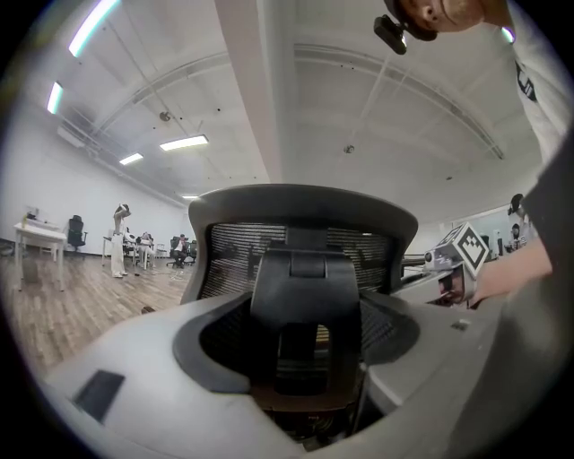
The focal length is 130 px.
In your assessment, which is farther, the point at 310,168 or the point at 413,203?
the point at 413,203

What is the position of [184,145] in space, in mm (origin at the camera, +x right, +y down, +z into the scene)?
(-1980, -1462, 1815)

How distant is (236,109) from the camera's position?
1956 mm

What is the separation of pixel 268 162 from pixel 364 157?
8.584 ft

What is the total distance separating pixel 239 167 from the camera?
387.1 centimetres

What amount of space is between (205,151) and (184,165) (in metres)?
1.254

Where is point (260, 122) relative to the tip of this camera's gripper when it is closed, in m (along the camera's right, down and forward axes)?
(-0.303, -0.965, 0.879)

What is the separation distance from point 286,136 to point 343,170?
2490 millimetres

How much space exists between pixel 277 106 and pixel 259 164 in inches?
119.95

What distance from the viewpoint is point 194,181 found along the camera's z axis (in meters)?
4.482

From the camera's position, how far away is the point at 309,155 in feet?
10.119

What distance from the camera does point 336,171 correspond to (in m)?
3.651

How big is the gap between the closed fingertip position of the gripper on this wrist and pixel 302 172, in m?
4.079

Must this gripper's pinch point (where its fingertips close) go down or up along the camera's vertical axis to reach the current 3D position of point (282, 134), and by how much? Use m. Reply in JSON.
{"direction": "up", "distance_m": 1.135}

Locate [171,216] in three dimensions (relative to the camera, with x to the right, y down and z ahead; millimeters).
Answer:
(-4915, -407, 4320)

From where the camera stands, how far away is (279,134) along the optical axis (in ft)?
4.109

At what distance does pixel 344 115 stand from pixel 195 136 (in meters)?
2.592

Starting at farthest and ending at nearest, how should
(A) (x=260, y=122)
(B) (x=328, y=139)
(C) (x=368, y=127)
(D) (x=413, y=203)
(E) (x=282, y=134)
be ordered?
1. (D) (x=413, y=203)
2. (B) (x=328, y=139)
3. (C) (x=368, y=127)
4. (E) (x=282, y=134)
5. (A) (x=260, y=122)

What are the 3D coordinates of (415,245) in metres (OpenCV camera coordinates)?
(5.564, 0.856, 4.942)

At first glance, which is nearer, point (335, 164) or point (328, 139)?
point (328, 139)

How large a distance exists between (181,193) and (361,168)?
22.468ft

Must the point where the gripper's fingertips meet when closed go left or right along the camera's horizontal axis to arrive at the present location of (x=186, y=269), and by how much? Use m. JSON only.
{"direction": "left", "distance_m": 3.519}

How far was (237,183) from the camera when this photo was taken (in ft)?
15.840

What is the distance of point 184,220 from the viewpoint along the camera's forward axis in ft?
16.009

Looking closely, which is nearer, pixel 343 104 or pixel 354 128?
pixel 343 104

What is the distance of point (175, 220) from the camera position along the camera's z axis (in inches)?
178.17

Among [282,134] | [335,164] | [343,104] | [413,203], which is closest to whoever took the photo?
[282,134]
